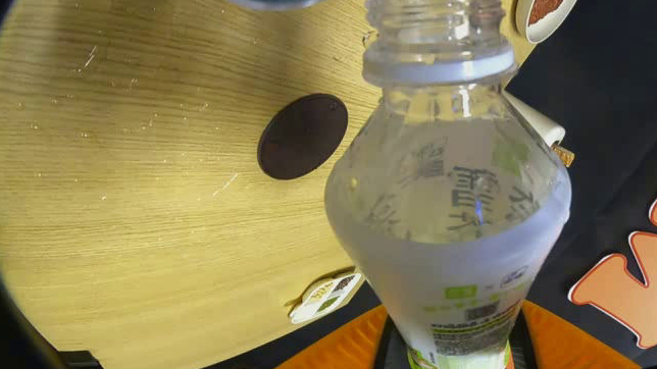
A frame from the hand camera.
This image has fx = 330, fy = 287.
Camera distance of the point at (465, 213) in centimetres? Around 6.1 cm.
What distance is there between the point at (607, 328) and the bottle at (450, 213) in centimetres? Around 70.8 cm.
Tell me how far it is between the dark round coaster at (302, 137) and the point at (447, 57). Answer in centimetres. Around 24.2 cm.
What's the camera's distance to the dark round coaster at (302, 137) in centimetres? Around 29.3 cm.
Compute the depth of the bottle at (450, 213) in camera coordinates. Answer in centimetres. Around 6.2 cm.
What's the range from the camera to the point at (529, 72) in centimetres? Around 55.5 cm.
The point at (593, 251) to the point at (465, 213), how far in centimetres? Around 62.5 cm.
What's the range from the camera to the point at (447, 57) in centimetres? Around 5.5 cm.
